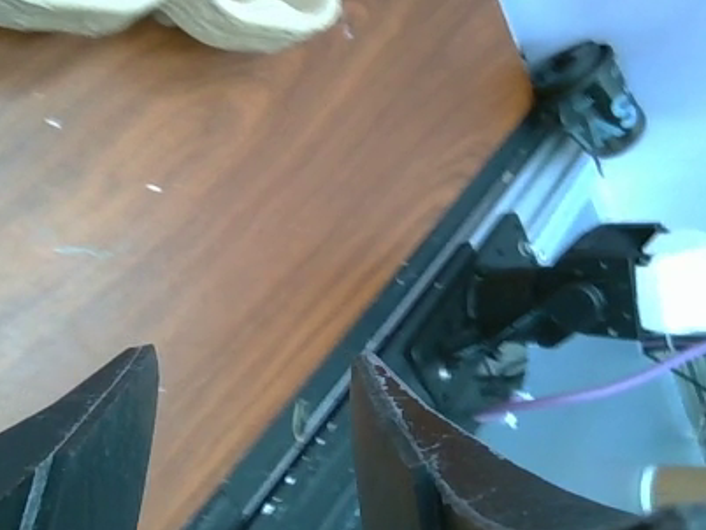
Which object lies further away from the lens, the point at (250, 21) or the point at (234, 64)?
The point at (234, 64).
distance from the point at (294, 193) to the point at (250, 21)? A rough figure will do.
0.14 meters.
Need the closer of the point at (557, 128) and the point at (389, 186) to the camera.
The point at (389, 186).
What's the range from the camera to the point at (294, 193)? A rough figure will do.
0.45 meters.
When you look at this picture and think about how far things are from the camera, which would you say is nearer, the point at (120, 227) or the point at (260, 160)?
The point at (120, 227).
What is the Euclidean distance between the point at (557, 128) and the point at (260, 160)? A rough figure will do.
0.41 meters.
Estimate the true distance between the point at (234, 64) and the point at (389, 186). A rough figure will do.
0.16 meters.
